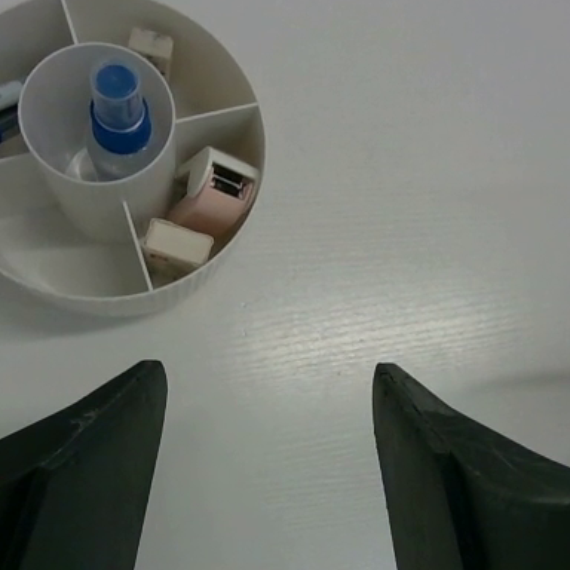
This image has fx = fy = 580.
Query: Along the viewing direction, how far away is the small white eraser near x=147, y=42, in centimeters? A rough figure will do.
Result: I'd estimate 28 centimeters.
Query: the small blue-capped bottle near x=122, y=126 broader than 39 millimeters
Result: No.
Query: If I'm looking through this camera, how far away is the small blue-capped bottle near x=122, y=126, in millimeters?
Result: 219 millimeters from the camera.
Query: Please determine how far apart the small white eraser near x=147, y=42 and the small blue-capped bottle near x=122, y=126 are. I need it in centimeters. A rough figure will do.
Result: Somewhere around 9 centimeters.
